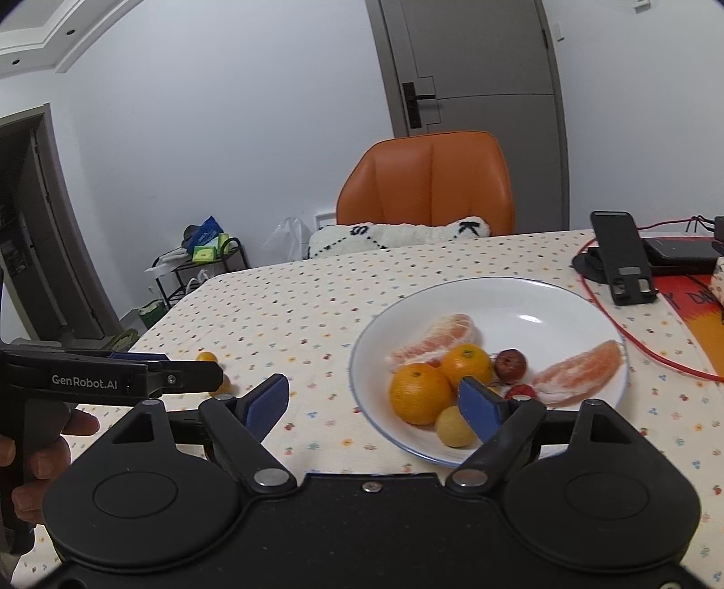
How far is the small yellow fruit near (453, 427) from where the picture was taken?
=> The small yellow fruit near (453, 427) has a depth from the camera of 0.189 metres.
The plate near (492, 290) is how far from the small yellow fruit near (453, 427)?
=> The small yellow fruit near (453, 427) and the plate near (492, 290) sit about 0.158 metres from each other.
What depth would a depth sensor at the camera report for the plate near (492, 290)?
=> The z-distance from the camera to the plate near (492, 290) is 0.304 metres.
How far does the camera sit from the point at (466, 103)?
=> Seen from the camera, the point at (466, 103) lies at a depth of 1.384 metres.
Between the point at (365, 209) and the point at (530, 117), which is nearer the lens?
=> Comparing the point at (530, 117) with the point at (365, 209), the nearer to the camera is the point at (365, 209).
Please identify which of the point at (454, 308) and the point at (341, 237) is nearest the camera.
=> For the point at (454, 308) versus the point at (341, 237), closer to the camera is the point at (454, 308).
